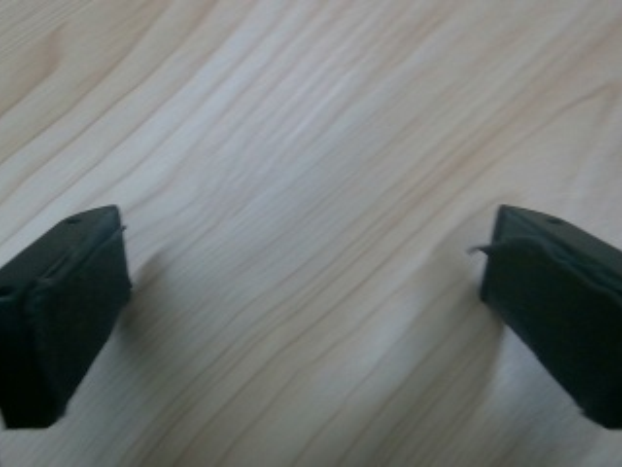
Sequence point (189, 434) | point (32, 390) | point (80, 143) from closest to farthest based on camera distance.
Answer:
point (32, 390)
point (189, 434)
point (80, 143)

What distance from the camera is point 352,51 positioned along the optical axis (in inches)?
5.20

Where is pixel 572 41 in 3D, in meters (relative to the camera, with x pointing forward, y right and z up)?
(0.141, 0.083, 0.061)

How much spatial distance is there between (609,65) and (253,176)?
11.6 centimetres

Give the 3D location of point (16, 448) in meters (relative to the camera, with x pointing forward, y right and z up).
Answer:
(0.084, -0.063, -0.046)

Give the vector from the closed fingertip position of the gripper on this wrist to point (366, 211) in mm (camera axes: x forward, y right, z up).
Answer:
(0, 14, 12)

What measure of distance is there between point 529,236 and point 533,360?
37 mm

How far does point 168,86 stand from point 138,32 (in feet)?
0.077

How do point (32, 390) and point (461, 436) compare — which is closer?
point (32, 390)

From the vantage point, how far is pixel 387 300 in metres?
0.105

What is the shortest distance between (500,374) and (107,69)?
0.444 ft

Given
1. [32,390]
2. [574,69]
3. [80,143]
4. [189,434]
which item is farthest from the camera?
[574,69]

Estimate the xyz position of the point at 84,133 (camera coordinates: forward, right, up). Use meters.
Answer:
(0.114, -0.065, 0.029)

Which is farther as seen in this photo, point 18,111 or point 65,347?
point 18,111

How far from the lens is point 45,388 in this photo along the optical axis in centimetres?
6.0

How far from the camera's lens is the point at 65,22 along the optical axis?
4.97 inches

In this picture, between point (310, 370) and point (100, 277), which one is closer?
point (100, 277)

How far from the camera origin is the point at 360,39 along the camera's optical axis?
0.134 metres

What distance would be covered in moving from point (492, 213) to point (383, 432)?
6.3cm

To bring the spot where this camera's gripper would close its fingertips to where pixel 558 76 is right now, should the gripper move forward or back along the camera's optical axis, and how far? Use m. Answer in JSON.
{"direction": "forward", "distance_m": 0.022}

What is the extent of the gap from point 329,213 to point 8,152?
91 millimetres

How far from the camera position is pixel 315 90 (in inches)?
4.95

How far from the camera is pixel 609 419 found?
6.8 cm

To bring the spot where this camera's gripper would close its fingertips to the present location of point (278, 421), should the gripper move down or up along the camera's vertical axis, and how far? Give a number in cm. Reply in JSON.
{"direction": "down", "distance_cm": 3.5}

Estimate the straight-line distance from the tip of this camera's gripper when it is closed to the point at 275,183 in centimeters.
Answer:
2.2

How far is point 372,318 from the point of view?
0.103m

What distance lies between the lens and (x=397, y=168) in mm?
119
